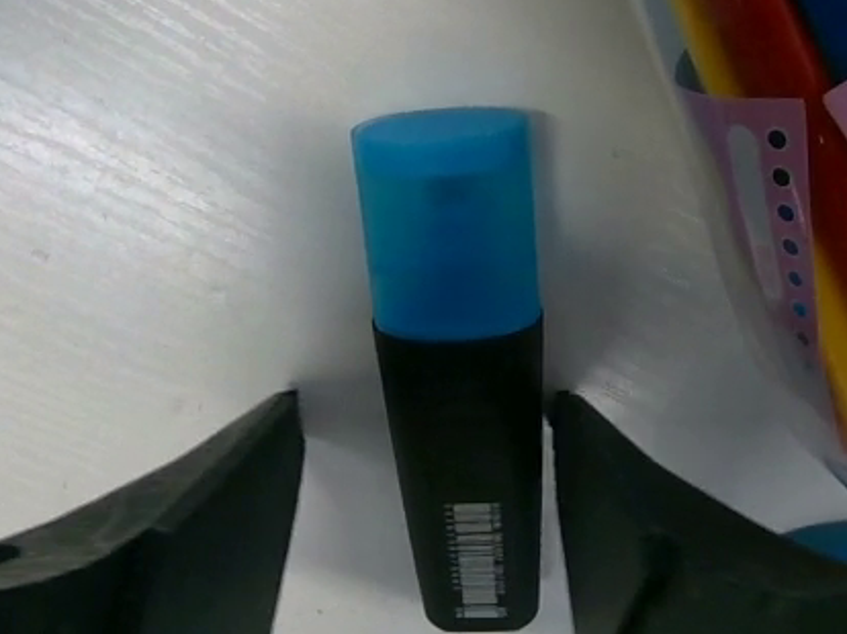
Set the gripper width for the blue cap at (444, 176): how wide is it? Tell me briefly.
Maybe 25 millimetres.
Along the viewing direction, how far away is the blue cap at (444, 176)? Answer in a sentence.
It's about 110 millimetres away.
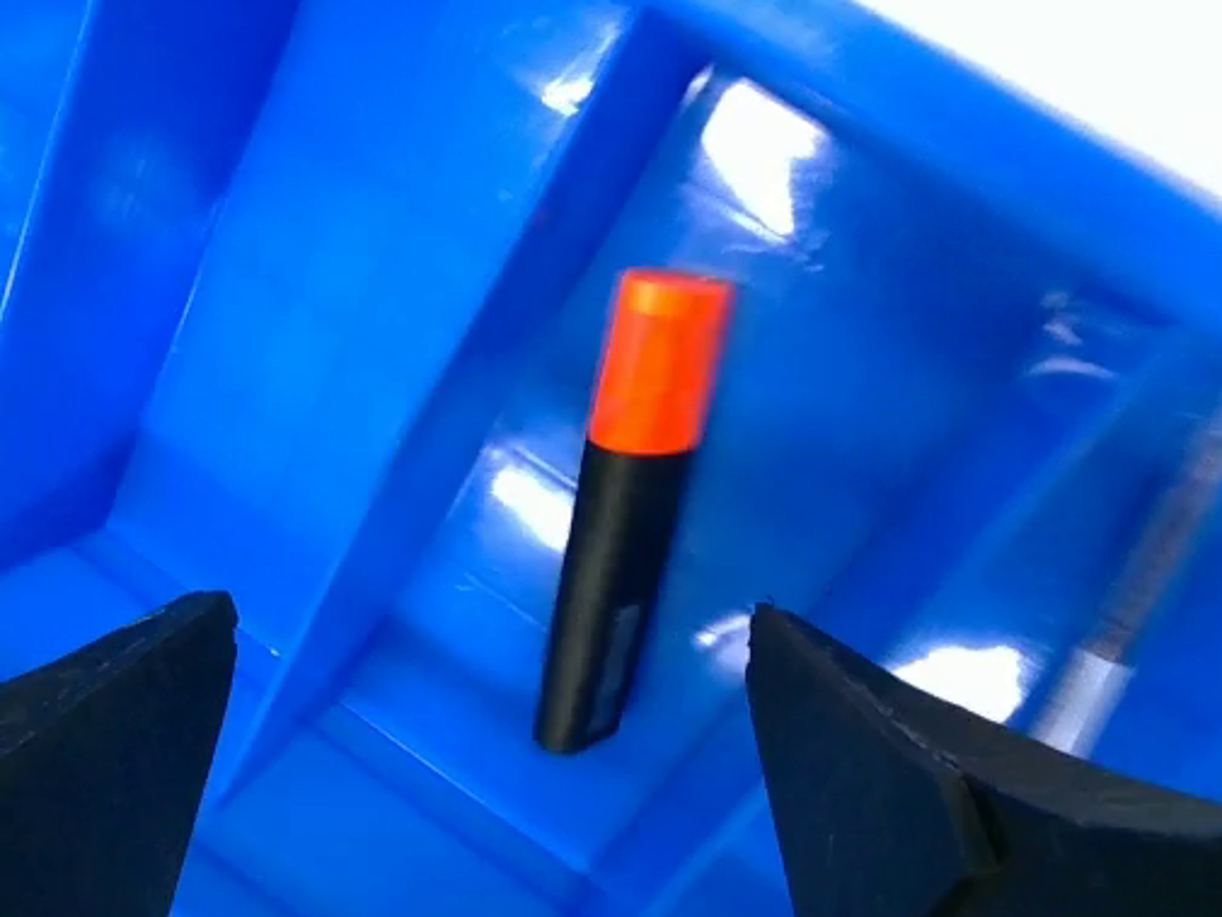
Set the gripper width for the orange-capped highlighter at (671, 315): how wide is it? Tell me briefly.
Maybe 21 millimetres.
Along the viewing direction, how far away is the orange-capped highlighter at (671, 315)? Answer in a sentence.
It's about 180 millimetres away.
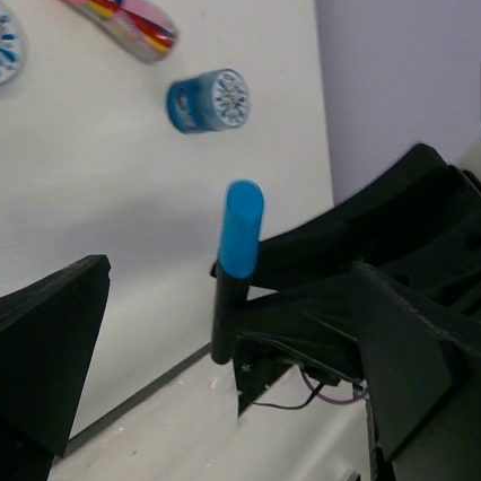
Along the viewing direction, how far away is the blue cap at (237, 247)? Answer in a sentence.
It's about 178 millimetres away.
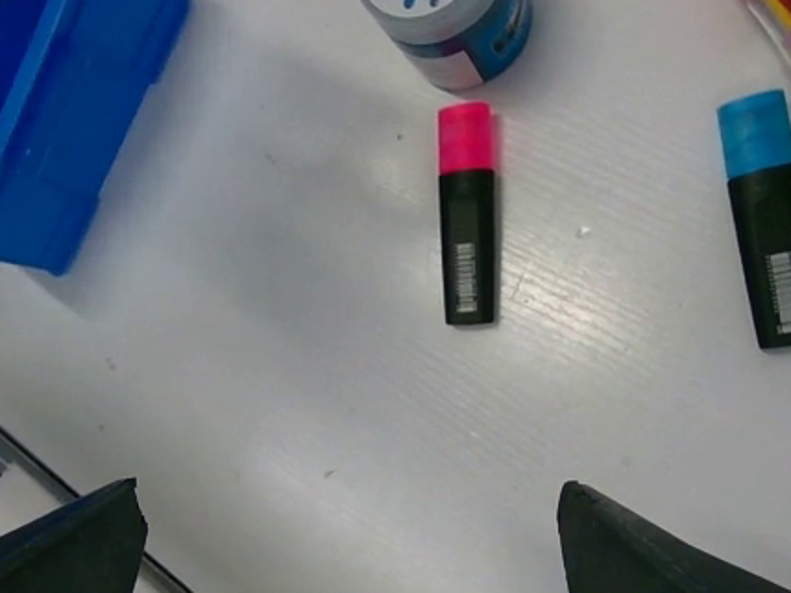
Along the viewing direction, how far away is the blue-capped highlighter at (769, 204)? Answer in a sentence.
It's about 294 millimetres away.
